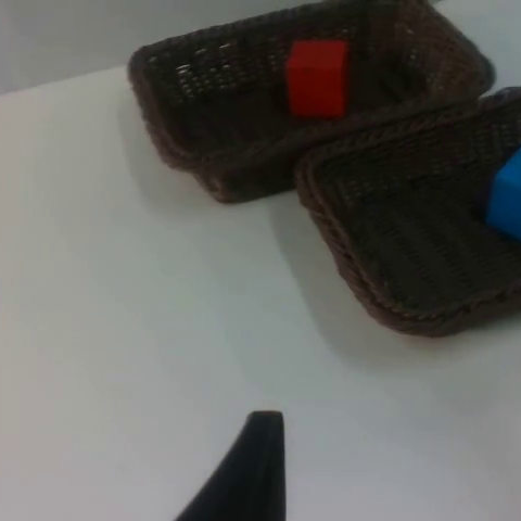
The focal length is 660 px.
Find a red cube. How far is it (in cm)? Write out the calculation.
Pixel: (315, 71)
Endpoints: (317, 40), (317, 116)
Apparent size = 116 − 40 = 76 px
Actual size ≈ 6.6 cm
Depth = focal length × actual size ÷ apparent size = 660 × 6.6 ÷ 76 = 57.3 cm
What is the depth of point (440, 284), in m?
0.481
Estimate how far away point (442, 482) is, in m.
0.402
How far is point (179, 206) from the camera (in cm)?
57.1
